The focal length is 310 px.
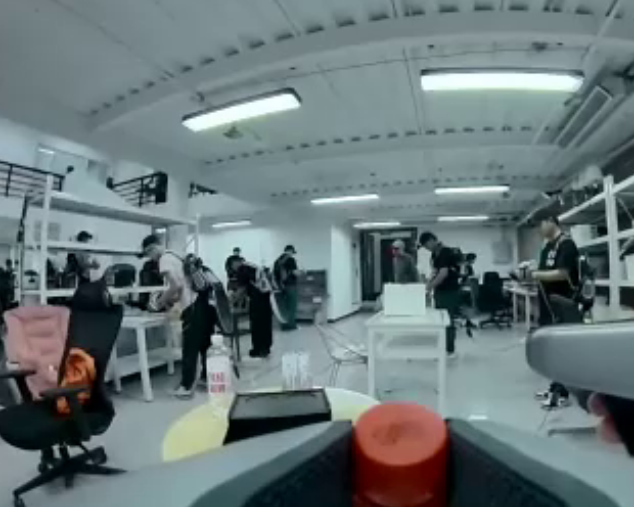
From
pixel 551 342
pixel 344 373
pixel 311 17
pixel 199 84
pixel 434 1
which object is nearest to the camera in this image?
pixel 551 342

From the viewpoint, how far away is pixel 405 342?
2225mm

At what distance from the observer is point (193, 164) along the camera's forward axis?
4.624 m

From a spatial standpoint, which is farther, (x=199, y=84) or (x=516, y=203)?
(x=516, y=203)

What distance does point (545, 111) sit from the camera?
2560mm

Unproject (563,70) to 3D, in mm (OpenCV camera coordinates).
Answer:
(1632, -1359, 1553)

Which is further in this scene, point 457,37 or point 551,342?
point 457,37

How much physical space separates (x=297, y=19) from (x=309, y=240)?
3792 millimetres

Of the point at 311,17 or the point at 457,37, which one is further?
the point at 311,17

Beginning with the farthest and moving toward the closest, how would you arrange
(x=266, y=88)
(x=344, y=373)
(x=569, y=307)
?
1. (x=344, y=373)
2. (x=266, y=88)
3. (x=569, y=307)

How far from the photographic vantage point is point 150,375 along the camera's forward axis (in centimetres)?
331.6

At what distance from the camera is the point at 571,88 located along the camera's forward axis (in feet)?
5.390

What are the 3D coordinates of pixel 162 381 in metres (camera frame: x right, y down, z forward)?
(-1.697, 1.316, 3.144)

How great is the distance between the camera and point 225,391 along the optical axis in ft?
2.738

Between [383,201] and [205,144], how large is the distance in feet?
9.485

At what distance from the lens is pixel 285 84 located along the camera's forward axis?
2760mm

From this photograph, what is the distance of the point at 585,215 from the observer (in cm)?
277.1

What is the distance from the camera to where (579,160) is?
135.49 inches

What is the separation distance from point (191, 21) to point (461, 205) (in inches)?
176.39

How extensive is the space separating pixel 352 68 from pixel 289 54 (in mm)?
618

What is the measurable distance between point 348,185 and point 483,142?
2475mm

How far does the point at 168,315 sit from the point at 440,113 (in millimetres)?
3548

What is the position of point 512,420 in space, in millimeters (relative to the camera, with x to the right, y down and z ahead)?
(1366, 1234, 1750)
